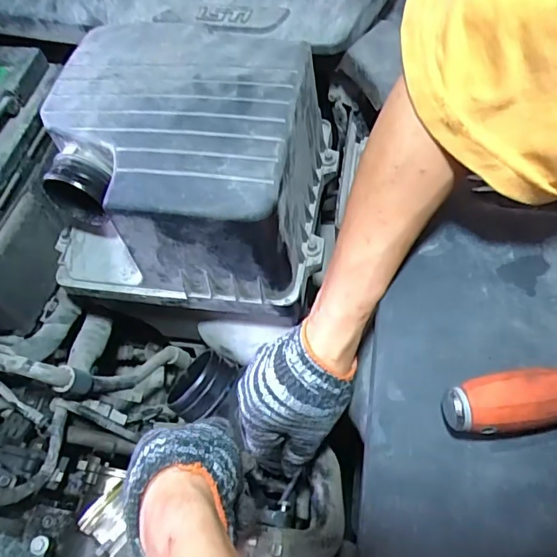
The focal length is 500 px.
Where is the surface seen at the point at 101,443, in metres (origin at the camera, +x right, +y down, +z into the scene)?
(-0.169, 0.158, 0.477)

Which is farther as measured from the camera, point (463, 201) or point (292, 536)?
point (463, 201)

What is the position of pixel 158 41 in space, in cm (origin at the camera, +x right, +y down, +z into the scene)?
(-11.4, -22.5, 47.3)

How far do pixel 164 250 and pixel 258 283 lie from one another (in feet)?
0.28

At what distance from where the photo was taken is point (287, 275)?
45.0 centimetres

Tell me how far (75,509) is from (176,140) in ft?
1.14

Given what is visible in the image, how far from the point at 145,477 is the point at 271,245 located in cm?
20.5

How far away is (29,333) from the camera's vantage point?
0.56 metres

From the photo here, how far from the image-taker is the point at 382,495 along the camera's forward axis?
0.29 meters

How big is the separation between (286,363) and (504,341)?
15.7cm

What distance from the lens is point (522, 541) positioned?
27.5cm

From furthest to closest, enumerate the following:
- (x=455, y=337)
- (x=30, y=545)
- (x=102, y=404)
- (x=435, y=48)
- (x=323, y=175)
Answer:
(x=323, y=175), (x=102, y=404), (x=30, y=545), (x=455, y=337), (x=435, y=48)

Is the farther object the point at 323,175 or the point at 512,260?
the point at 323,175

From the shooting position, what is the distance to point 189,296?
0.48 metres

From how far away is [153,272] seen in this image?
1.509 feet

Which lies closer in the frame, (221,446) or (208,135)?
(221,446)

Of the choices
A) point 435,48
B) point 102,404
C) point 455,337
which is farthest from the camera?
point 102,404

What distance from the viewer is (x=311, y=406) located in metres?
0.38

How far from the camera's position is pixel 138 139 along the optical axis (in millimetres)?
407

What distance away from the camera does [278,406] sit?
0.38 metres

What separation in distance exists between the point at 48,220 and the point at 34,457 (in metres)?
0.24

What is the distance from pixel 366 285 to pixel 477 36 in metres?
0.17

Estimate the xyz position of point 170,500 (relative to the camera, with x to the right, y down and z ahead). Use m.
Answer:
(-0.053, 0.110, 0.247)
